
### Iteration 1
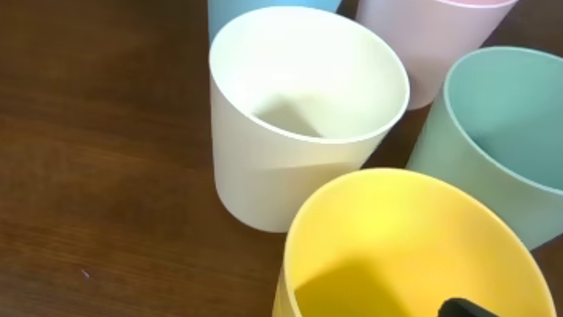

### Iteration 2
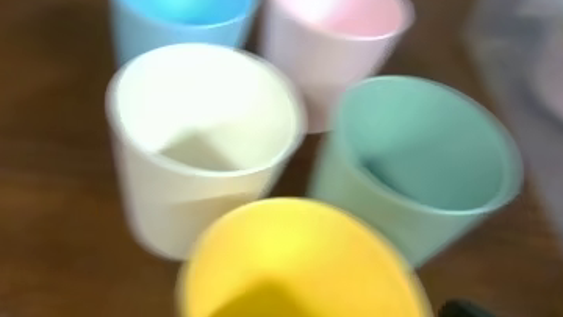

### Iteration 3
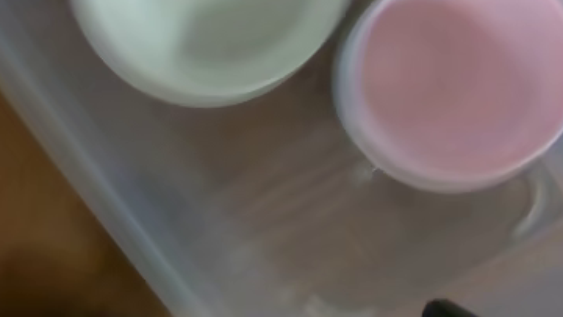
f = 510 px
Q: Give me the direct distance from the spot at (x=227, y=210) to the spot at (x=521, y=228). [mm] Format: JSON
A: {"estimate_mm": 166}
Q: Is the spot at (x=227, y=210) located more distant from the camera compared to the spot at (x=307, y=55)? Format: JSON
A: {"estimate": true}
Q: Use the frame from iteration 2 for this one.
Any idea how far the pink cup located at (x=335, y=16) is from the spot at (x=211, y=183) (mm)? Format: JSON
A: {"estimate_mm": 176}
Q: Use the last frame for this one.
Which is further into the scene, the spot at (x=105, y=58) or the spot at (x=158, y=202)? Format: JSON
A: {"estimate": "spot at (x=158, y=202)"}
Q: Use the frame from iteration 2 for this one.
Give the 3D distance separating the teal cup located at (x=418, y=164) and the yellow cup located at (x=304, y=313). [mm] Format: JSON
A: {"estimate_mm": 102}
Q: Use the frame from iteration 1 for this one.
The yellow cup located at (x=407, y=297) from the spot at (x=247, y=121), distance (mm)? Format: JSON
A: {"estimate_mm": 93}
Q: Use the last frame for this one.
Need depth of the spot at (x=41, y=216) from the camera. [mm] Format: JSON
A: {"estimate_mm": 320}
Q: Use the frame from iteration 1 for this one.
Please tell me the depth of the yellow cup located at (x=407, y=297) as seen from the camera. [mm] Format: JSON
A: {"estimate_mm": 206}
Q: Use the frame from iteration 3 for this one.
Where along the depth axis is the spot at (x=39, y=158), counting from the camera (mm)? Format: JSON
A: {"estimate_mm": 312}
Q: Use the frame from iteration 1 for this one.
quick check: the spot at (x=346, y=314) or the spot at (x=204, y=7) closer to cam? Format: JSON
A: {"estimate": "spot at (x=346, y=314)"}
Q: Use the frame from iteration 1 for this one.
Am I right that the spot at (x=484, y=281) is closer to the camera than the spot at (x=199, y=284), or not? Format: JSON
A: {"estimate": true}
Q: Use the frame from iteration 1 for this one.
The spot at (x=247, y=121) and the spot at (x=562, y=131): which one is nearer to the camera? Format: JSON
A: {"estimate": "spot at (x=247, y=121)"}
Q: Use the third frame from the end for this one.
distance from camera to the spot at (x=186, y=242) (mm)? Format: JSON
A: {"estimate_mm": 237}
